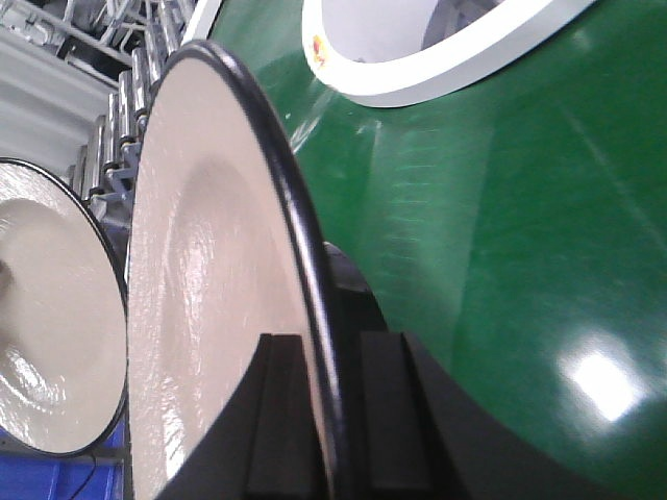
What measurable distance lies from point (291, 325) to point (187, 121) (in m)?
0.082

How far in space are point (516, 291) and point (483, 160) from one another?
0.132 meters

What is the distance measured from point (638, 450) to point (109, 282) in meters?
0.337

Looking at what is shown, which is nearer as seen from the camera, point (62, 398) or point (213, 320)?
point (213, 320)

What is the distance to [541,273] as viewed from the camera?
38.1 centimetres

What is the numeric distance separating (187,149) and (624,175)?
0.310 meters

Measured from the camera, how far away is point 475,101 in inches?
19.64

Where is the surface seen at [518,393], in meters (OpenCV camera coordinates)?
(0.128, 0.110, 0.359)

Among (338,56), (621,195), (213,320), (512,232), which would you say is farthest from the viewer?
(338,56)

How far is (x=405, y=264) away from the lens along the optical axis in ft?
1.604

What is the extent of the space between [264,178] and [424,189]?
389 mm

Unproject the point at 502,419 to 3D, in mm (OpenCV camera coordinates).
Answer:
(118, 128, 360)

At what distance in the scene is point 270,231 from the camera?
0.471 ft

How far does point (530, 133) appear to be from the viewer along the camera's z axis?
0.436m

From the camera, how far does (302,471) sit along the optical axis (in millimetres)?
76

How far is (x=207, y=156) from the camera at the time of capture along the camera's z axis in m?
0.178

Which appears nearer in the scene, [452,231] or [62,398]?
[62,398]

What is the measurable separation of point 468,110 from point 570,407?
288mm

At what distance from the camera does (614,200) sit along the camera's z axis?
0.362 metres

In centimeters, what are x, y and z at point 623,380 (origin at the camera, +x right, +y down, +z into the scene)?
(17.4, 8.8, 31.2)

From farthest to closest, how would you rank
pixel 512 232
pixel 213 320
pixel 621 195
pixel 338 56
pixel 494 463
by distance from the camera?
pixel 338 56 > pixel 512 232 > pixel 621 195 > pixel 213 320 > pixel 494 463

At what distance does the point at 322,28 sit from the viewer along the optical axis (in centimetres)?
67.8

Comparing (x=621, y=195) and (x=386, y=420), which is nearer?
(x=386, y=420)
